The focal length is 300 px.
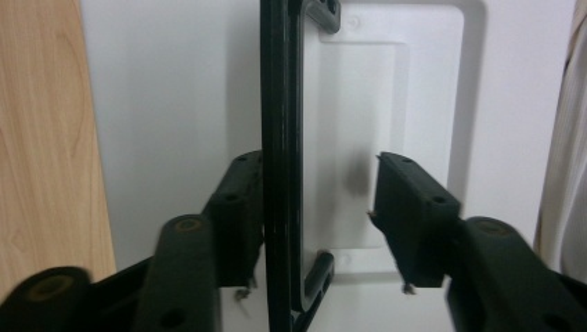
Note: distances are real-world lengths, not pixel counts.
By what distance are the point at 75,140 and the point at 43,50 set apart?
7.3 cm

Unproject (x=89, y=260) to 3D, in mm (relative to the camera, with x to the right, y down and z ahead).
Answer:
(-187, 87, 273)

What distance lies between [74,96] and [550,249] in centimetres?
47.1

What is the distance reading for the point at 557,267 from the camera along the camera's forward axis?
1.032ft

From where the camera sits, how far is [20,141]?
249mm

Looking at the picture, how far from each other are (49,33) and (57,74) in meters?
0.030

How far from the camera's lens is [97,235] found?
26.9cm

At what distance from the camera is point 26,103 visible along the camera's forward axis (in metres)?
0.243

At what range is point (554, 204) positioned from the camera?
0.960 ft

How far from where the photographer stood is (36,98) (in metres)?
0.243

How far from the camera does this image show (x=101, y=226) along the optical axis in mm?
267

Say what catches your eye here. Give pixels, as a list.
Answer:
- lid [172, 104]
- handle [281, 166]

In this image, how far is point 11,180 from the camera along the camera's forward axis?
0.256m

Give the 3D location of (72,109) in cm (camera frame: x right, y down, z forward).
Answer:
(-18.2, -4.7, 24.5)

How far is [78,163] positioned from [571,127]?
43.9cm

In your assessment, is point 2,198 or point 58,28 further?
point 2,198

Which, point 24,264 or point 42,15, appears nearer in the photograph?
point 42,15

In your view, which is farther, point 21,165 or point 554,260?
point 554,260
